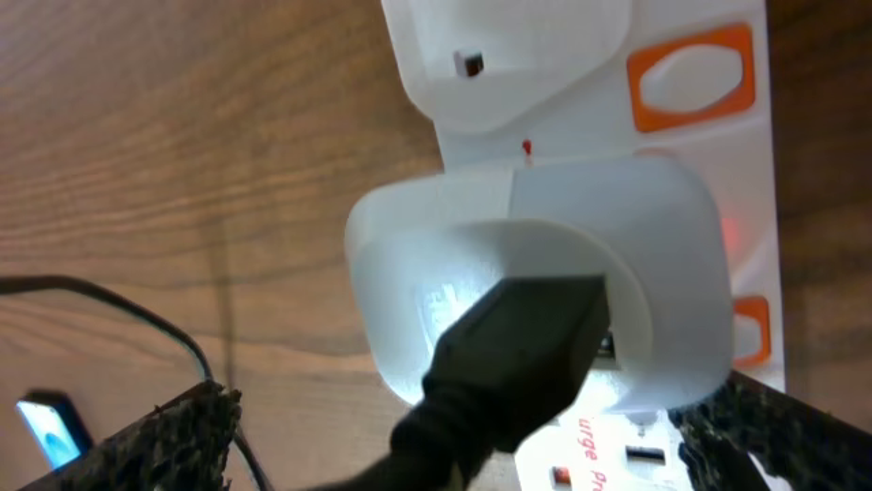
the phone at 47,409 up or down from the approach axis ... down
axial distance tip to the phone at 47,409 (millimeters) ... 170
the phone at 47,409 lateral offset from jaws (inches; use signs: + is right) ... -11
